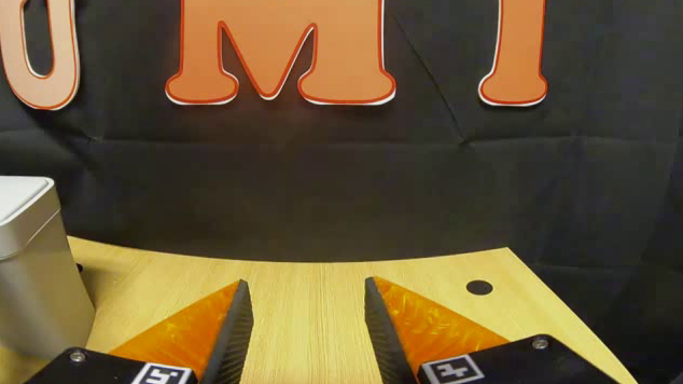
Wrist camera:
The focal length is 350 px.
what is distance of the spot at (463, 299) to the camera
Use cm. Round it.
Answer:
66
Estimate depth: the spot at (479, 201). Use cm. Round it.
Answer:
71
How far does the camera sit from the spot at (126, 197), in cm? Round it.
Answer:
62
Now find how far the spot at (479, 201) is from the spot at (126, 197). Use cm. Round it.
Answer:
75
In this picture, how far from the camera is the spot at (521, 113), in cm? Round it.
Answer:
61
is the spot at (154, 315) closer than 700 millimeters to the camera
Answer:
Yes
